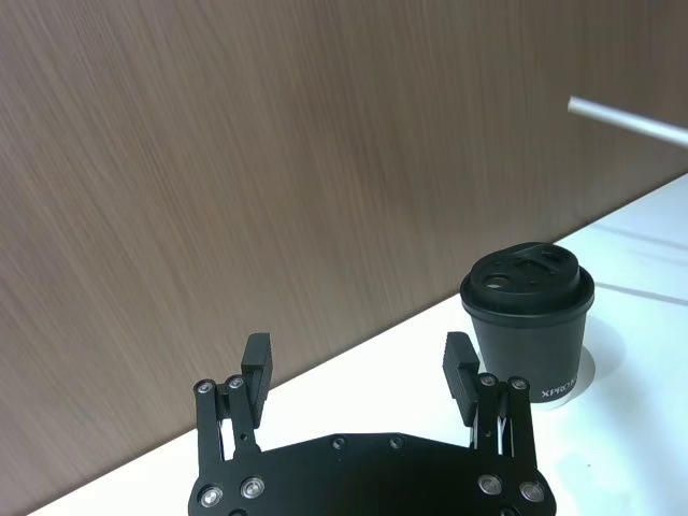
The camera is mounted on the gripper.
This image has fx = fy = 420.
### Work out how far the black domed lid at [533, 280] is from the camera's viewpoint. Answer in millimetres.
The depth is 281 millimetres.

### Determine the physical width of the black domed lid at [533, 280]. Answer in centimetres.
I'd put it at 8.5 centimetres.

